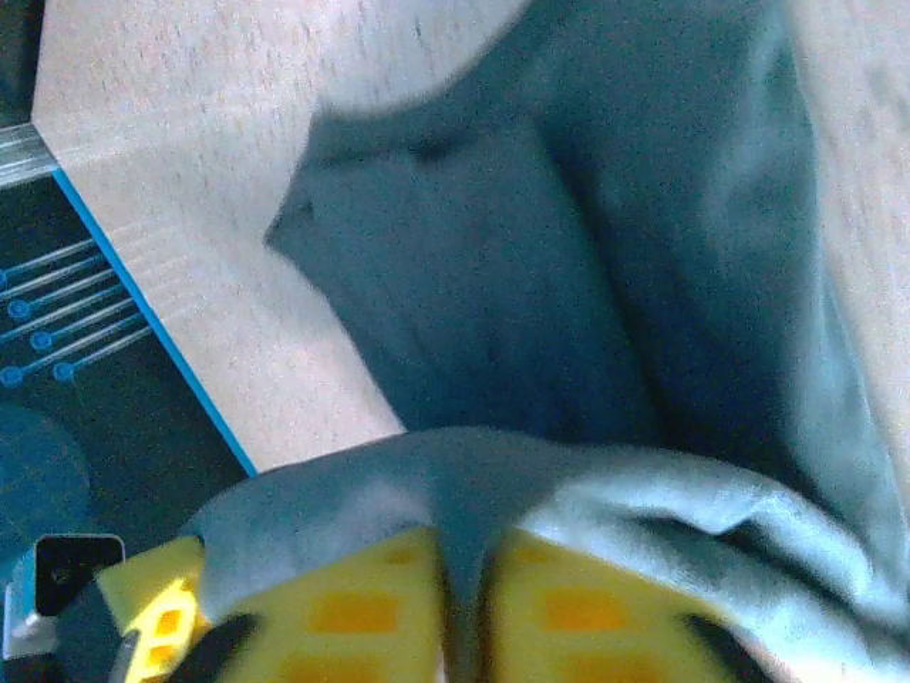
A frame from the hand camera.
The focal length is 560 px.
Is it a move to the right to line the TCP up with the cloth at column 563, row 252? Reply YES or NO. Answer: YES
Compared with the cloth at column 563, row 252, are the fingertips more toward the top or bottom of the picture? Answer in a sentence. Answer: The fingertips are closer to the bottom edge than the cloth at column 563, row 252.
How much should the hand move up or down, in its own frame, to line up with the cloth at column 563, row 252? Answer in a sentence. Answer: In the wrist camera image, the vertical offset of the cloth at column 563, row 252 from the gripper's pointing line is 17 millimetres up.
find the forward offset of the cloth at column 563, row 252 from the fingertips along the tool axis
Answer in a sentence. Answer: The approach depth from the fingertips to the cloth at column 563, row 252 is about 117 millimetres.
